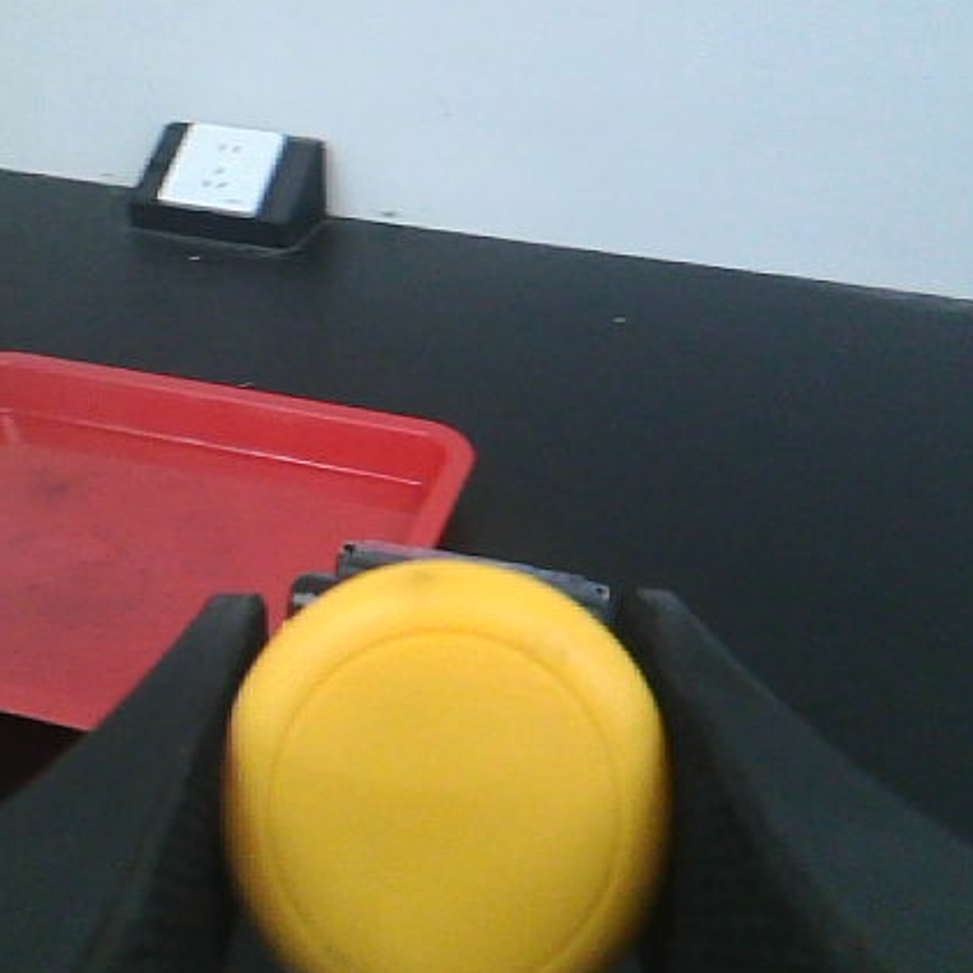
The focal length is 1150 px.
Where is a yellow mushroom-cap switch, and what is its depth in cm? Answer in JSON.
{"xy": [448, 781], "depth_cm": 9.4}
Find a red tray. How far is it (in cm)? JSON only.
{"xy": [15, 533], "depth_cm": 60.9}
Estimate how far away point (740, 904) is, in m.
0.081
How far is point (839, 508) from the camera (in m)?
0.661
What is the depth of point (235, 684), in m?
0.101
